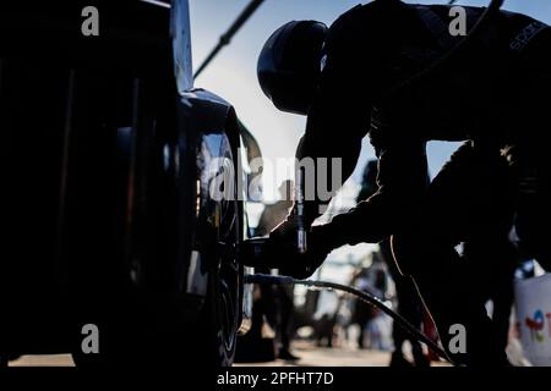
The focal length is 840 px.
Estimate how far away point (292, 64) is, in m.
2.453
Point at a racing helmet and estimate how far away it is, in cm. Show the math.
Position in the image: (292, 65)
Opposite edges: (282, 110), (303, 21)
Span in pixels = √((303 − 282)² + (110 − 21)²) = 91 px
True span ≈ 27.0 cm
Distance from the camera = focal length × true span ÷ span in pixels = 840 × 27.0 ÷ 91 = 249.2 cm
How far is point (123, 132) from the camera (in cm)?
190.8
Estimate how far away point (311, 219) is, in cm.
234.3
